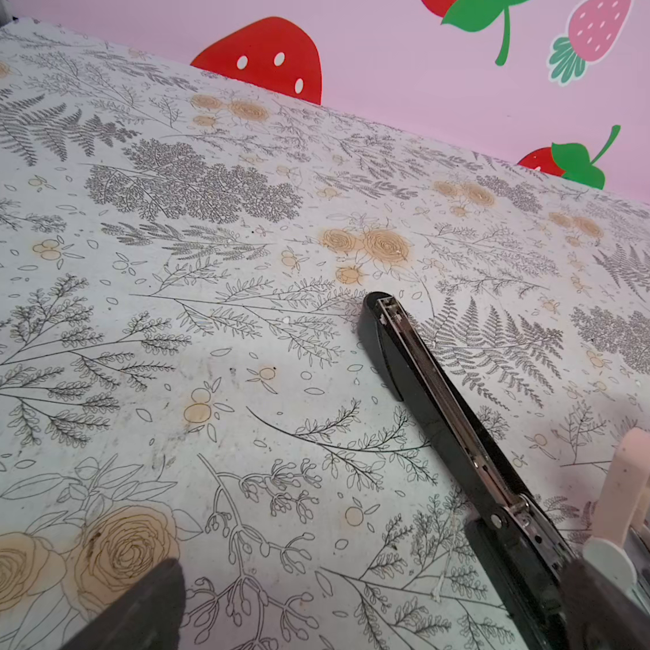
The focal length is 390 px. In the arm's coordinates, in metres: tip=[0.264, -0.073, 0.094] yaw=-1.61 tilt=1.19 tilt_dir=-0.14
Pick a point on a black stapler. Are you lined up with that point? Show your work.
Black stapler: at (436, 402)
Spot straight below the gripper: (317, 638)
Offset right in the picture ≈ 0.052 m
Offset up in the picture ≈ 0.098 m
Picture right, in the arm's axes = (cos(yaw), sin(yaw)) = (cos(-1.61), sin(-1.61)) = (-0.039, -0.999)
Picture up, in the arm's axes = (-sin(yaw), cos(yaw)) = (0.999, -0.039)
Move = offset right × picture right + offset up × picture up = 0.052 × (-0.039, -0.999) + 0.098 × (0.999, -0.039) = (0.096, -0.056) m
Target = tip + move = (0.264, -0.073) + (0.096, -0.056) = (0.360, -0.129) m
Length of the move = √(0.096² + (-0.056)²) = 0.111 m
Lined up (within 0.02 m)? 0.111 ≥ 0.02, so no
